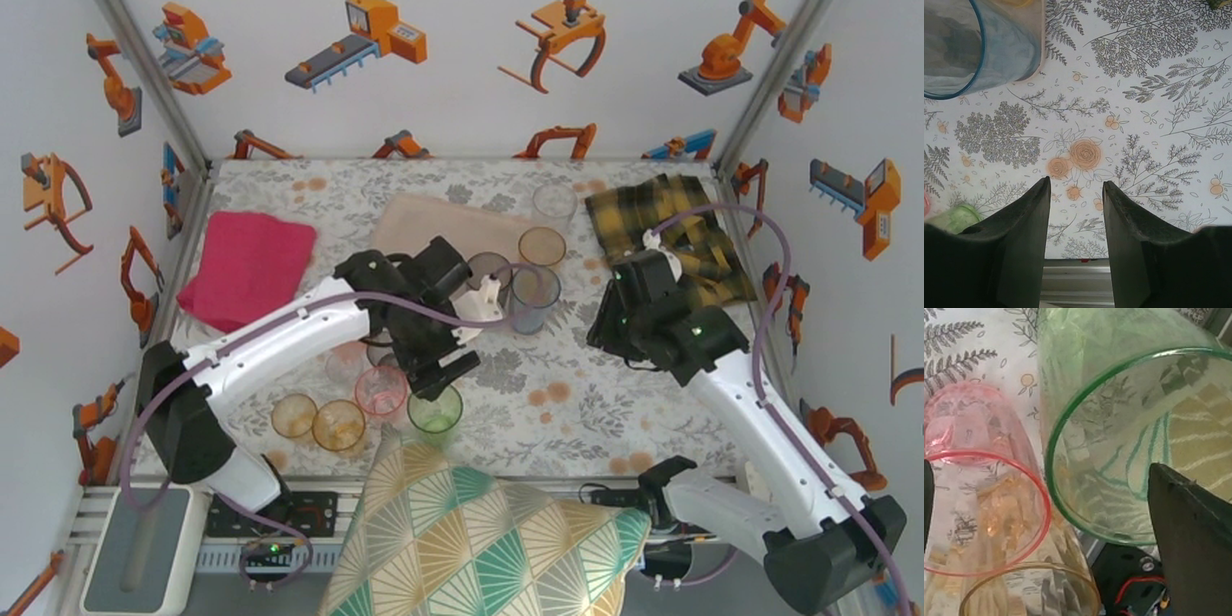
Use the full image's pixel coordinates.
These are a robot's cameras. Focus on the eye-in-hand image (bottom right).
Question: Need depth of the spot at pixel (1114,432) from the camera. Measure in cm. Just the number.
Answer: 25.0

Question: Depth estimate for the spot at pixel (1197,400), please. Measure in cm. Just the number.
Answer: 23.1

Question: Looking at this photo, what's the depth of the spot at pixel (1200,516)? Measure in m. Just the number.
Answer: 0.102

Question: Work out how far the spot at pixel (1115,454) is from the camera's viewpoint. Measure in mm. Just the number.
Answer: 247

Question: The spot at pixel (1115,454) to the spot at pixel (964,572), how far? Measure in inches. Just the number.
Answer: 4.1

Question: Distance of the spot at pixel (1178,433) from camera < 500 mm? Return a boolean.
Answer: true

